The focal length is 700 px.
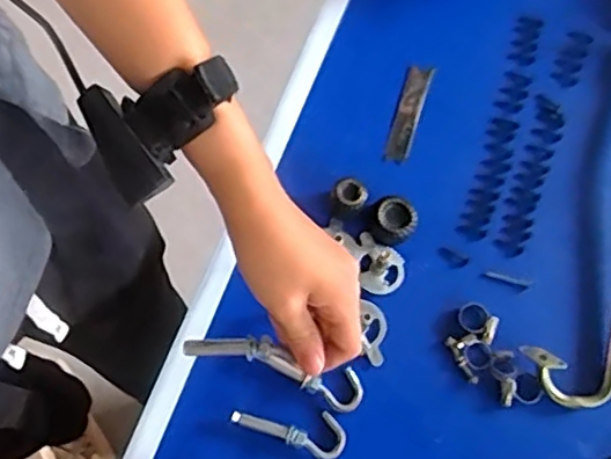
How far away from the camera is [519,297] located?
0.587 meters

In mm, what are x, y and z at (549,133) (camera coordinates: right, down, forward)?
(216, -85, 646)

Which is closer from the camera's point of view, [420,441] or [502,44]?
[420,441]

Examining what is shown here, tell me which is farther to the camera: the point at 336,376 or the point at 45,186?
the point at 336,376

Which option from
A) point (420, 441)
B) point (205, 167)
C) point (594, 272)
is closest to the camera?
point (205, 167)

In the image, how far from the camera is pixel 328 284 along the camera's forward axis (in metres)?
0.401

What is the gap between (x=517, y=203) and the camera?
62.0cm

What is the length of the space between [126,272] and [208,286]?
7.0 centimetres

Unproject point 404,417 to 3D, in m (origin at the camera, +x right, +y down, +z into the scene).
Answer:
(0.076, 0.146, 0.548)

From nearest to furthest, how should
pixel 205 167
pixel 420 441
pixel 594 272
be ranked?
pixel 205 167 → pixel 420 441 → pixel 594 272

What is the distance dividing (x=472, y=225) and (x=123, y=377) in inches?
19.66

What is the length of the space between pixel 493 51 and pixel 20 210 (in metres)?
0.463

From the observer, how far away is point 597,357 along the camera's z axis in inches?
22.33

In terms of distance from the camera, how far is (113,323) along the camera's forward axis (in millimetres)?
677

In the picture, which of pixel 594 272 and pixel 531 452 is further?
pixel 594 272

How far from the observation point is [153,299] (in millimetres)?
722

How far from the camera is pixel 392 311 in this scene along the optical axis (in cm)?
57.8

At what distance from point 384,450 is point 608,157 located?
1.097ft

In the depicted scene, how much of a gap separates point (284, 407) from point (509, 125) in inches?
12.78

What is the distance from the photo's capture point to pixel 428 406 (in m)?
0.553

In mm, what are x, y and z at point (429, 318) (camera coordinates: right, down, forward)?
(101, 72, 579)

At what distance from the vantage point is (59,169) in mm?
437

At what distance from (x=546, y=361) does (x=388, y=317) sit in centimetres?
12.5
